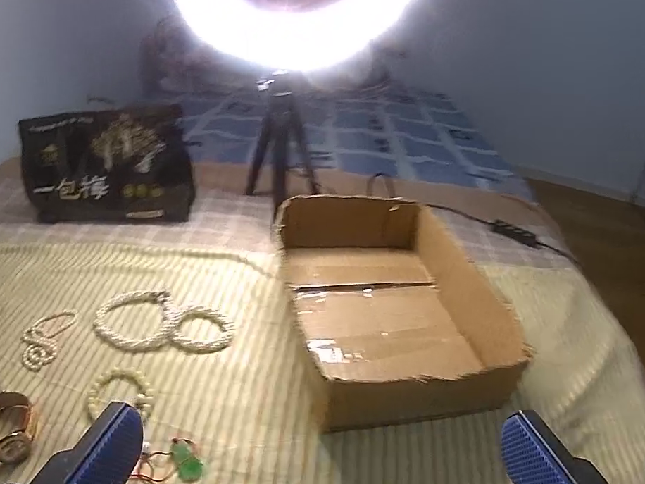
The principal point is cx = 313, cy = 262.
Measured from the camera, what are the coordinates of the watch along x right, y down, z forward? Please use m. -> (-0.226, 0.125, 0.242)
